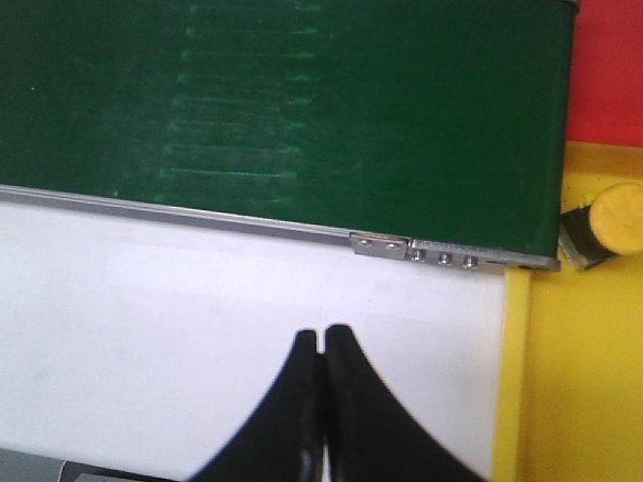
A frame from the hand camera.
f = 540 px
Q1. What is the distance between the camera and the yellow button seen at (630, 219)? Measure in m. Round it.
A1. 0.28 metres

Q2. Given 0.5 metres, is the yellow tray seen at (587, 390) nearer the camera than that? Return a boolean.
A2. true

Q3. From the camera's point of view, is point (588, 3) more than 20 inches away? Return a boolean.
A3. false

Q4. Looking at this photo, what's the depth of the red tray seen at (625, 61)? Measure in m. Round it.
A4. 0.37 metres

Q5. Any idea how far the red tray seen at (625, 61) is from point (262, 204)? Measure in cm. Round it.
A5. 27 centimetres

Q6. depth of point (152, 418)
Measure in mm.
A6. 365 millimetres

